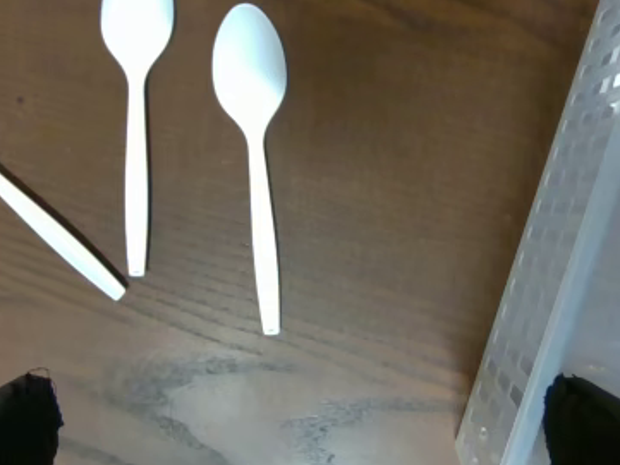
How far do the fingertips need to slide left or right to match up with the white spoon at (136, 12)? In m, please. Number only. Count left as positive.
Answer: 0.080
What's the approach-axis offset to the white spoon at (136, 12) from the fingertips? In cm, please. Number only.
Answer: 22.6
